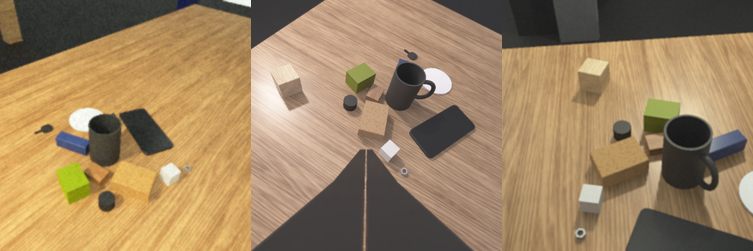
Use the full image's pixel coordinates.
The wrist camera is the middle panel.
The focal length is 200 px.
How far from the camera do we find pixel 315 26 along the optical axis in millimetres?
573

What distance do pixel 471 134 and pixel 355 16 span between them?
0.48 m

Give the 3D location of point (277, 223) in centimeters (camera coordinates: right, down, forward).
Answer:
(-16.4, 16.2, 33.0)

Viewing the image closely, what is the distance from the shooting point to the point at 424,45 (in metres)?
0.62

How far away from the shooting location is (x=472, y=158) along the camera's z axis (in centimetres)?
46.2

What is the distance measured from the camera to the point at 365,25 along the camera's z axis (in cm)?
61.6

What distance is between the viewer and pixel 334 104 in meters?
0.46

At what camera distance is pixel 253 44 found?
4.381ft

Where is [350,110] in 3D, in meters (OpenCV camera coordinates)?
(-0.059, -0.033, 0.459)

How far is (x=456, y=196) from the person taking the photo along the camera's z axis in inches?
16.24

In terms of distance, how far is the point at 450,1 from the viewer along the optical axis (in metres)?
2.07

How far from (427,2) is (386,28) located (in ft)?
0.80

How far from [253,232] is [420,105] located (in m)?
0.42
